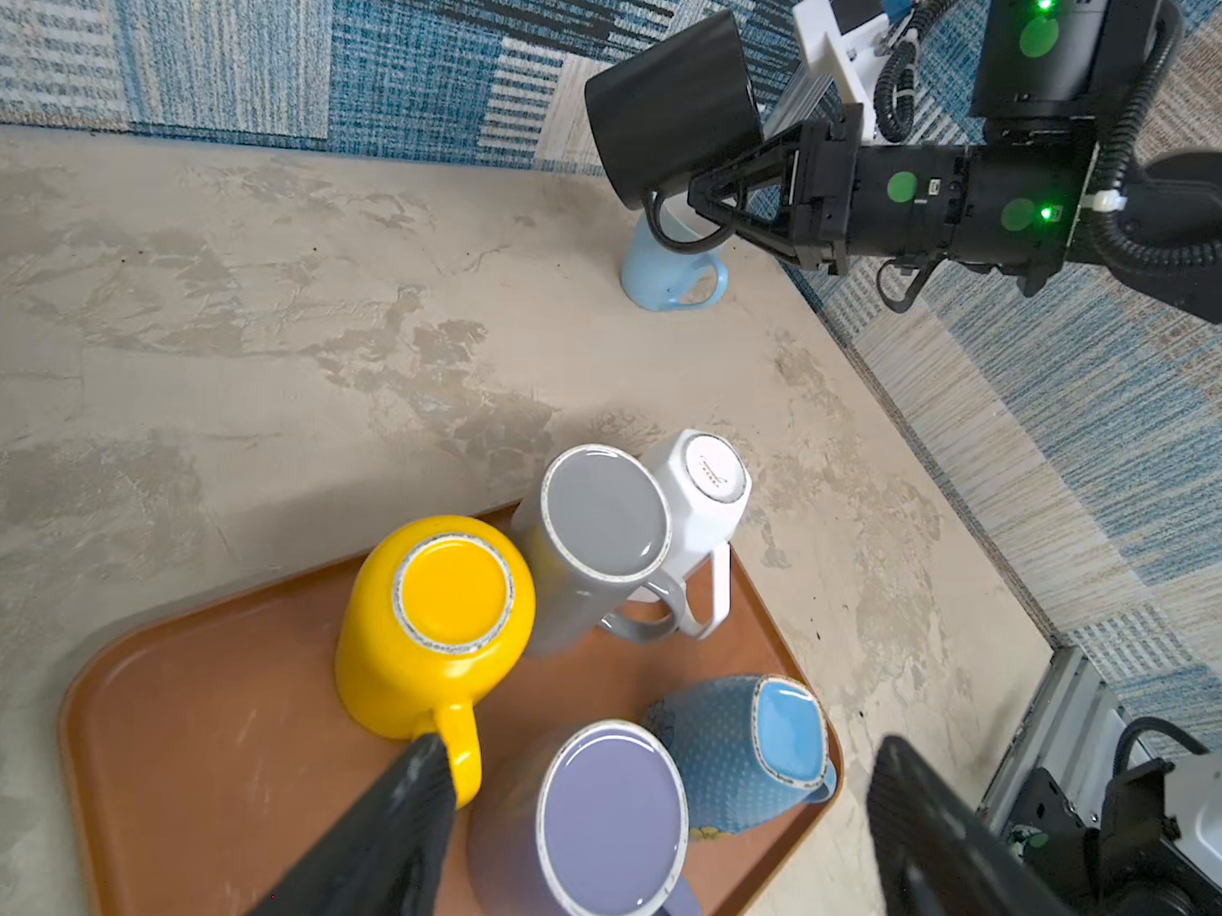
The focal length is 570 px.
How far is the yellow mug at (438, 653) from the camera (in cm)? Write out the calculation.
Physical span ~ 6.9 cm
Edges: (344, 622), (504, 675)
Span in the image = sqrt((504 - 344)**2 + (675 - 622)**2) = 169 px
Distance = focal length * physical span / span in the image = 570 * 6.9 / 169 = 23.3 cm
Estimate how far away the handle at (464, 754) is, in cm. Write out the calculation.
Physical span ~ 3.7 cm
Edges: (435, 705), (481, 783)
Span in the image = sqrt((481 - 435)**2 + (783 - 705)**2) = 91 px
Distance = focal length * physical span / span in the image = 570 * 3.7 / 91 = 23.2 cm
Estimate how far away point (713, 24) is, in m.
0.317
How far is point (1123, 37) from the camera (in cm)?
24.7
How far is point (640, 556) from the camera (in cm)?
29.0
